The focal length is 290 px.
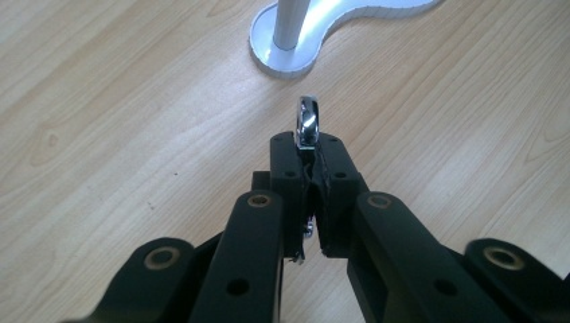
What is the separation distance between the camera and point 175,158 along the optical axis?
0.763 ft

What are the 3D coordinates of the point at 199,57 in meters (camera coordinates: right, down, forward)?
(-0.070, -0.085, 0.238)

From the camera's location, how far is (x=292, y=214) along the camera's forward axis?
0.09 m

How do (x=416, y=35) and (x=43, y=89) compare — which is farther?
(x=416, y=35)

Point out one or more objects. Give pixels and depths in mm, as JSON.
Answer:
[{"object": "white stand", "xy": [285, 54], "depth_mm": 232}]

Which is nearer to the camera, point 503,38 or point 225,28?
point 225,28

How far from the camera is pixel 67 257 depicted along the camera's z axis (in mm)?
221

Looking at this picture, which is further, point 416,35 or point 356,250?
point 416,35

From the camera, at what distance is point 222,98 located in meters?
0.24

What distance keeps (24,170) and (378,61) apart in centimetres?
29.7

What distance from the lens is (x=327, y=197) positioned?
0.09 m

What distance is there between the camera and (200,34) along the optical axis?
0.24 meters

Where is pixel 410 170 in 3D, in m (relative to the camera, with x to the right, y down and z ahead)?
(0.110, 0.007, 0.255)

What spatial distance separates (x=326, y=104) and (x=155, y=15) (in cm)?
15.7

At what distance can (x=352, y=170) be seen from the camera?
0.09m

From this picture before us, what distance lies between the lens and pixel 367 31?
25.5 centimetres

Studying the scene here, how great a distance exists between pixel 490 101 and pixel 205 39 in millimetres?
260

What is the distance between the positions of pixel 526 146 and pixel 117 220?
0.36m
